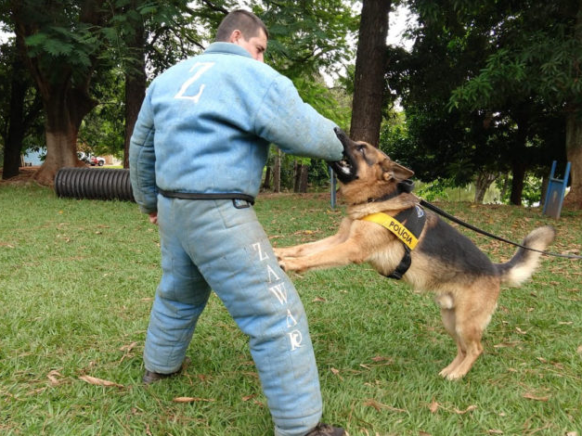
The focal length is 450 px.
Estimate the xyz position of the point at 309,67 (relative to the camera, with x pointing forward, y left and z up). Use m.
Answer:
(14.78, -0.61, 4.95)

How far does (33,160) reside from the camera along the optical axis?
161ft

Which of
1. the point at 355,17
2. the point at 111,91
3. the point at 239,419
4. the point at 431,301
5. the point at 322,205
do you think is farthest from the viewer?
the point at 111,91

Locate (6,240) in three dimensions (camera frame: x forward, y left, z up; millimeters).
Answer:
(7230, 4607, -368)

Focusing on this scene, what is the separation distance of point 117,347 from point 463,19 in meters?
12.6

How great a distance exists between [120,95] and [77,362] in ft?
78.7

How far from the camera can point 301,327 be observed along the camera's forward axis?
8.12 feet

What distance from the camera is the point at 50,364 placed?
3301 mm

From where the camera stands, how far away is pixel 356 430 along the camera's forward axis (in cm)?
270

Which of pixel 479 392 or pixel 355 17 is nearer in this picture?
pixel 479 392

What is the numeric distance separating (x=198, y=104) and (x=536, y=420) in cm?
287

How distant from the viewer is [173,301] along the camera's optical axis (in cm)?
291

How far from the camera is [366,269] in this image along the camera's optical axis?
635 centimetres

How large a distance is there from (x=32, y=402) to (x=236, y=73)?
241 cm

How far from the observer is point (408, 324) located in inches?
177

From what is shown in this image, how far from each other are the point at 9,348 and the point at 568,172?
12.1 meters

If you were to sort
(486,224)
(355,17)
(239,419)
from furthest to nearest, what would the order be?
(355,17) > (486,224) > (239,419)

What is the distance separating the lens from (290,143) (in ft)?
7.80

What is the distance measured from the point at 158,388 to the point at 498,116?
652 inches

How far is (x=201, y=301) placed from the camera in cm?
297

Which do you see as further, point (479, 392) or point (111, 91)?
point (111, 91)

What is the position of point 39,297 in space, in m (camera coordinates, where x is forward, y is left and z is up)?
(4.60, 2.59, -0.82)

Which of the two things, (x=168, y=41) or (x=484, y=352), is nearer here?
(x=484, y=352)
